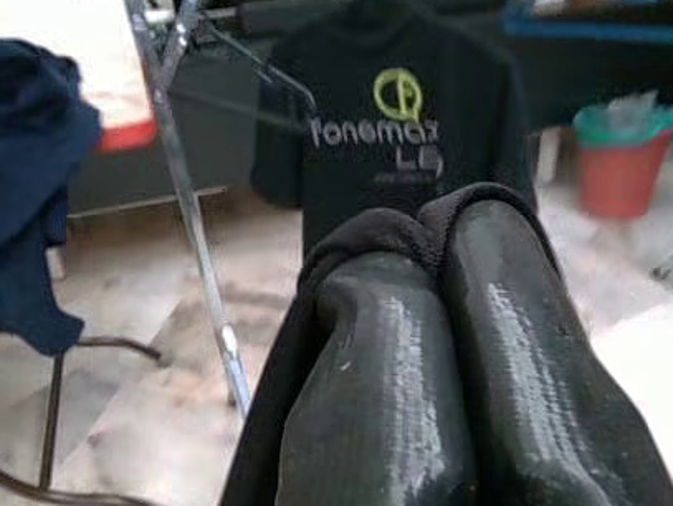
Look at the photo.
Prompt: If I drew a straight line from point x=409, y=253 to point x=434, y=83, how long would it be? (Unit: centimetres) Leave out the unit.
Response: 79.8

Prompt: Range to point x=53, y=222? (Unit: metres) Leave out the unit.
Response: 0.565

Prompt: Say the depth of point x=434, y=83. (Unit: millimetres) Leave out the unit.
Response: 848

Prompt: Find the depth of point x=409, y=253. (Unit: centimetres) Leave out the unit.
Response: 8.7

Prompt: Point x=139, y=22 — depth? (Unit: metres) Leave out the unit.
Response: 0.765

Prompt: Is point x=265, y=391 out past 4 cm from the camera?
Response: Yep

